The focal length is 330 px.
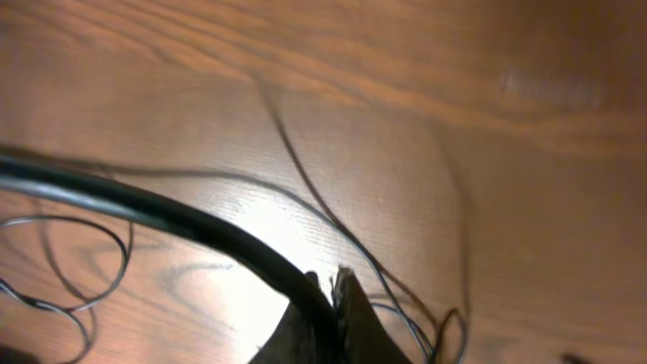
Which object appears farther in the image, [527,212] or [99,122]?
[99,122]

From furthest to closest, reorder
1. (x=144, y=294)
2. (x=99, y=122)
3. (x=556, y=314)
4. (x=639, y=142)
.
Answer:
1. (x=144, y=294)
2. (x=99, y=122)
3. (x=556, y=314)
4. (x=639, y=142)

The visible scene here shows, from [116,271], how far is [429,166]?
34.8 centimetres

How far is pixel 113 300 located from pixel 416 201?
0.350m

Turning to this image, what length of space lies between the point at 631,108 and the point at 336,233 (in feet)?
0.851

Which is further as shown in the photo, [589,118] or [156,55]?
[156,55]

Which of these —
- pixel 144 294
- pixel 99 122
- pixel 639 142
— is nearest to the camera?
pixel 639 142

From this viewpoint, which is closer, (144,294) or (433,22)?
(433,22)

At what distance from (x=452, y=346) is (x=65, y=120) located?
0.449 meters

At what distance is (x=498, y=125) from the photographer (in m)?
0.272

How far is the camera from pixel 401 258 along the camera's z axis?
0.310 meters

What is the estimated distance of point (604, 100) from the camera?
25.7cm

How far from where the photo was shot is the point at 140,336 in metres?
0.376

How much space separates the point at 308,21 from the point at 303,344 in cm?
27.0

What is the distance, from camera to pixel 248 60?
0.951ft

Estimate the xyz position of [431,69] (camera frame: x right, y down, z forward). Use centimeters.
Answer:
(9.1, -9.2, 27.0)

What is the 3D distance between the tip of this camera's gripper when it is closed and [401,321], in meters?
0.264

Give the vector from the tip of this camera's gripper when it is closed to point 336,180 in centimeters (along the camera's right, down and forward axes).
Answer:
(1.4, -3.5, 20.7)

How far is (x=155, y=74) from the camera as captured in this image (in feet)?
1.000

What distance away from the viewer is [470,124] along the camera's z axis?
275mm

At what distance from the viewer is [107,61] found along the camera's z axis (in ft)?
1.014

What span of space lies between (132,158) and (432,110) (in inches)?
11.39

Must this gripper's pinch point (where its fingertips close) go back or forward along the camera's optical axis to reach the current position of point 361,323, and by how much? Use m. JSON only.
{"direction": "back", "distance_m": 0.028}

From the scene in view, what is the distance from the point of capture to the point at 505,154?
27.6cm

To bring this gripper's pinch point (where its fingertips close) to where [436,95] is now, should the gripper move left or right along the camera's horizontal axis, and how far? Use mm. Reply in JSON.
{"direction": "right", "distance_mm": 97}

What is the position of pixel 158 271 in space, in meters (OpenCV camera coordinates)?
(-0.175, 0.098, 0.353)

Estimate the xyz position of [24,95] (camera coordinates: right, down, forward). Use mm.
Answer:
(-300, -86, 329)
